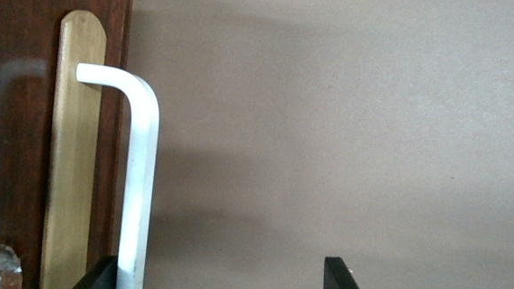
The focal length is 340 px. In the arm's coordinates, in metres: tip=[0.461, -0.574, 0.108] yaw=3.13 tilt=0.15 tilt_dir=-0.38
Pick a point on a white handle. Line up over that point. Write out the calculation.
White handle: pixel (145, 115)
Going straight down, the gripper lands at: (251, 217)
Gap right in the image: about -0.023 m
Gap up in the image: about 0.075 m
Image right, in the arm's axes = (cos(yaw), sin(yaw)) = (cos(3.13), sin(3.13)) = (-1.000, 0.012)
Image up, in the arm's axes = (-sin(yaw), cos(yaw)) = (-0.012, -1.000)
Move = gap right * image right + gap up * image up = -0.023 * (-1.000, 0.012) + 0.075 * (-0.012, -1.000) = (0.022, -0.075) m
New position = tip + move = (0.461, -0.574) + (0.022, -0.075) = (0.483, -0.649) m
Distance to move = sqrt(0.022^2 + (-0.075)^2) = 0.078 m
Lined up before the move (within 0.02 m)? 0.078 >= 0.02, so no
